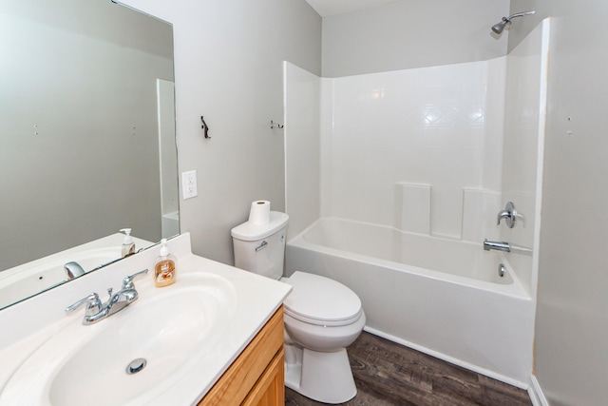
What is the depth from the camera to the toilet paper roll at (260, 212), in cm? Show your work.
Edges: (259, 200), (259, 225)
Actual span parallel to the image plane ≈ 14.1 cm
Span in pixels = 225 − 200 = 25 px
Focal length ≈ 280 px
Depth = focal length × actual span / span in pixels = 280 × 14.1 / 25 = 157.9 cm
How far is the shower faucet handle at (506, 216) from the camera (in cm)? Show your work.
Edges: (509, 201), (509, 228)
Actual span parallel to the image plane ≈ 16.7 cm
Span in pixels = 228 − 201 = 27 px
Depth = focal length × actual span / span in pixels = 280 × 16.7 / 27 = 173.2 cm
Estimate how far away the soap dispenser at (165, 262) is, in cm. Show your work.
Edges: (164, 238), (164, 287)
Actual span parallel to the image plane ≈ 17.5 cm
Span in pixels = 287 − 238 = 49 px
Depth = focal length × actual span / span in pixels = 280 × 17.5 / 49 = 100.0 cm
